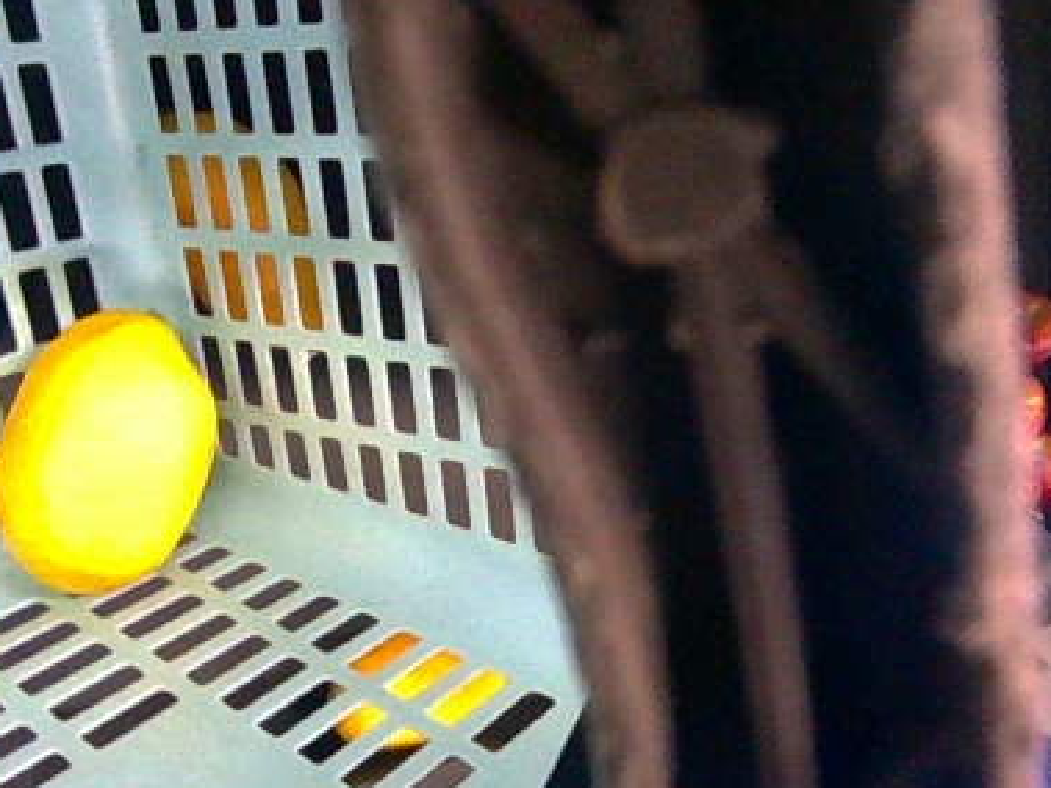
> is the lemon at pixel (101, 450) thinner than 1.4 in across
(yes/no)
No
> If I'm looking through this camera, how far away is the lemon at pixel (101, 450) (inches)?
11.7
